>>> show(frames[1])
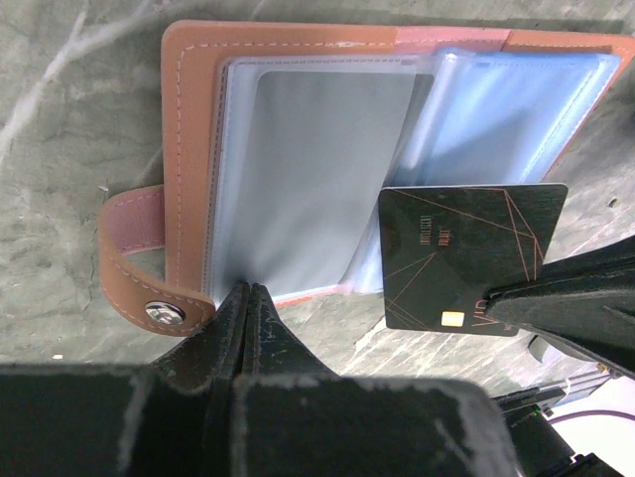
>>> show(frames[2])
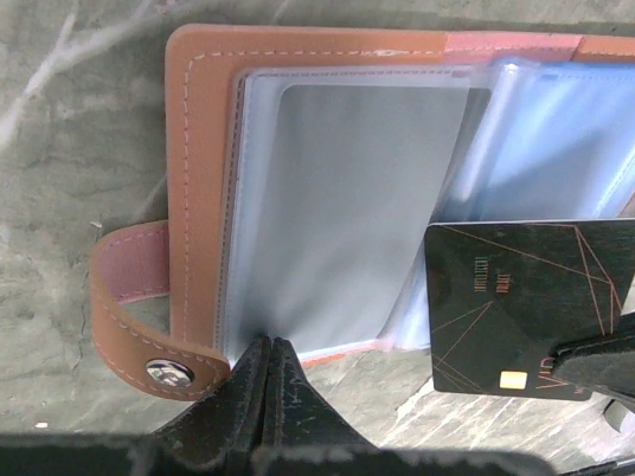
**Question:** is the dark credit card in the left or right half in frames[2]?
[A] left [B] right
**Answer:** B

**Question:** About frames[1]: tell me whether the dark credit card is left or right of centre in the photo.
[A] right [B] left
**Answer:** A

